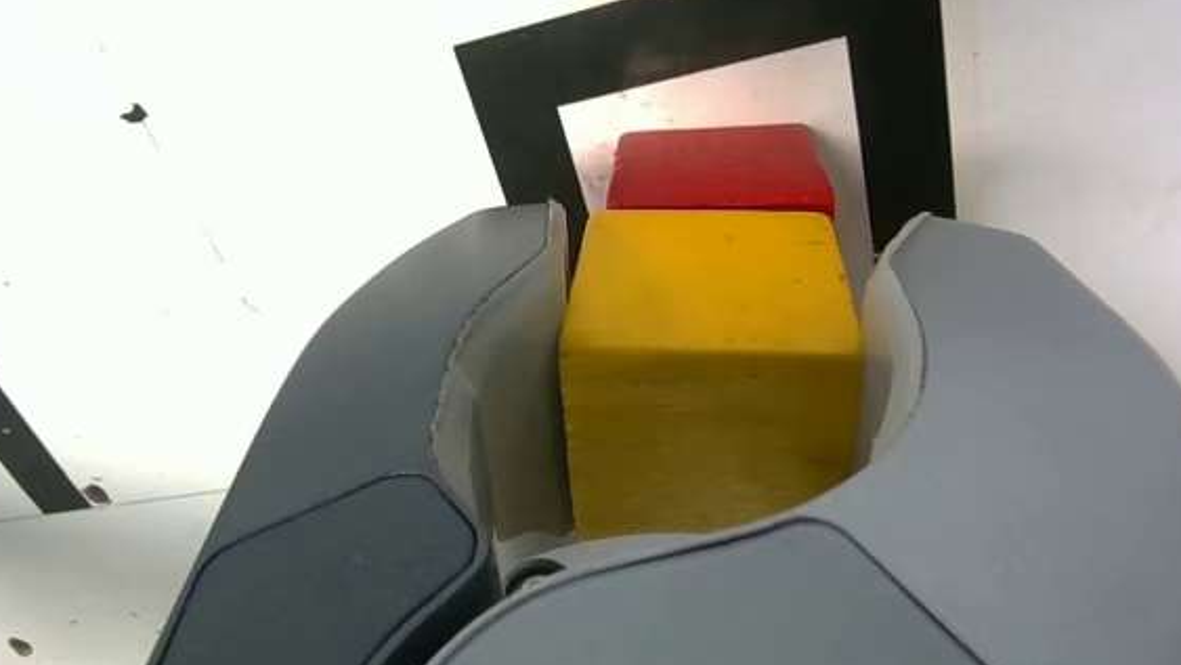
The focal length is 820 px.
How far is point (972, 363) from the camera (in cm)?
7.7
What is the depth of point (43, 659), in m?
0.314
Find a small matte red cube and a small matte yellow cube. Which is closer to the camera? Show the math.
Small matte red cube: at (720, 166), depth ≈ 15.4 cm
Small matte yellow cube: at (710, 349), depth ≈ 10.7 cm
Comparison: 10.7 < 15.4
Closer: small matte yellow cube
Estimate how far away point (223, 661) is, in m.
0.062
